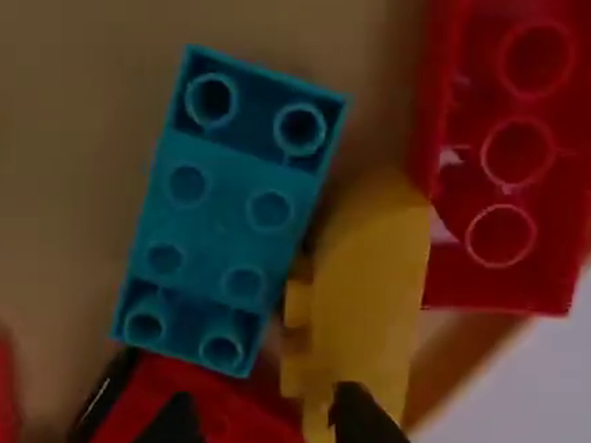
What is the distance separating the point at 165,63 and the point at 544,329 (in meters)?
0.113

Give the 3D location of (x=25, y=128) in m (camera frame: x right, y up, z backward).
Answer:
(-0.061, 0.021, -0.115)

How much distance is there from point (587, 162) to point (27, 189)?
0.118 m

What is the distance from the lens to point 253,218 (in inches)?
3.92

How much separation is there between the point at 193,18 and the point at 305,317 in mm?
65

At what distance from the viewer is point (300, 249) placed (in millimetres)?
111

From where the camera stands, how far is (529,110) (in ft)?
0.320

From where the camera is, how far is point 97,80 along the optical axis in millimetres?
112

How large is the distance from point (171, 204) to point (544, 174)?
0.072 m

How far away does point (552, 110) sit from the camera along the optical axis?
0.098 metres

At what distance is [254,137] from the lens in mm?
100

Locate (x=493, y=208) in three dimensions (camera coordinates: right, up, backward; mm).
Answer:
(38, 2, -104)

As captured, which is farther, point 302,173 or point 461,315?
point 461,315

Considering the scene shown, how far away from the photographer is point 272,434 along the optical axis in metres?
0.116

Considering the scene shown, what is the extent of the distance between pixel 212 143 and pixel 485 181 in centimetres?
5.2

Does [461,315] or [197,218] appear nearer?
[197,218]

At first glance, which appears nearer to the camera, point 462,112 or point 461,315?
point 462,112

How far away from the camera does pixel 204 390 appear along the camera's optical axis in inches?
4.51

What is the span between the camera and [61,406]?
0.460 ft

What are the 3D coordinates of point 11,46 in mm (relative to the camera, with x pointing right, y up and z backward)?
(-60, 37, -109)

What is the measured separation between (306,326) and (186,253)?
27mm
